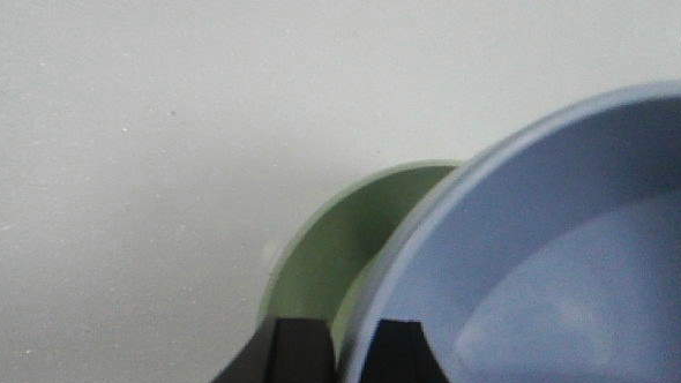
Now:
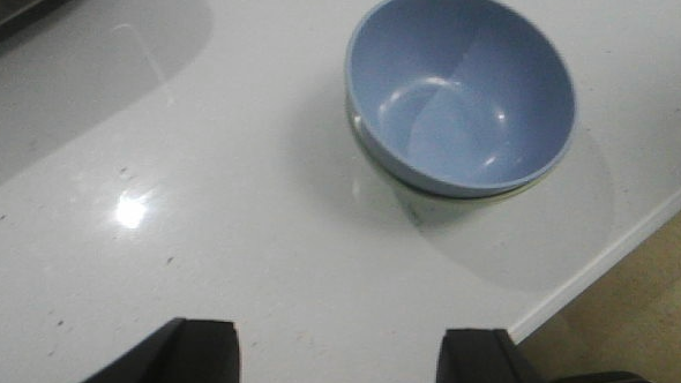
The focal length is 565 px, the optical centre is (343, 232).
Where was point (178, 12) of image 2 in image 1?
out of view
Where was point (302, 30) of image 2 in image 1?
[151, 117]
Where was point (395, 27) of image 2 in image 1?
[333, 215]
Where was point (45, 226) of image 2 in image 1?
out of view
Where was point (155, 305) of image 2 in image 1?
out of view
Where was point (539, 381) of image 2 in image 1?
on the gripper
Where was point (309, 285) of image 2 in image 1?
out of view
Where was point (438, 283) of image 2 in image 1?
out of view
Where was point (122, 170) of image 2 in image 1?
out of view
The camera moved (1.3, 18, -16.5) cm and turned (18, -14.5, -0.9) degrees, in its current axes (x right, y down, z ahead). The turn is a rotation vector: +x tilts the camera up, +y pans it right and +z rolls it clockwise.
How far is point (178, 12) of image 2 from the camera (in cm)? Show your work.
In image 1: out of view, so can't triangulate
Estimated depth ≈ 43.3 cm
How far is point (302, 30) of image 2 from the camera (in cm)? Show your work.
In image 1: (151, 117)
Lens distortion: small
With the camera's turn undone = (151, 117) rotated by (-18, 14.5, 0.9) degrees = (304, 297)
Shift in y = 297 - 30 = 267 px
Pixels from centre = 297 - 232 = 65 px
Depth = (focal length · move down - pixels from centre · move ahead) / shift = (565 · 18 - 65 · (-16.5)) / 267 = (10170 - (-1072.5)) / 267 = 11242.5 / 267 = 42.1 cm
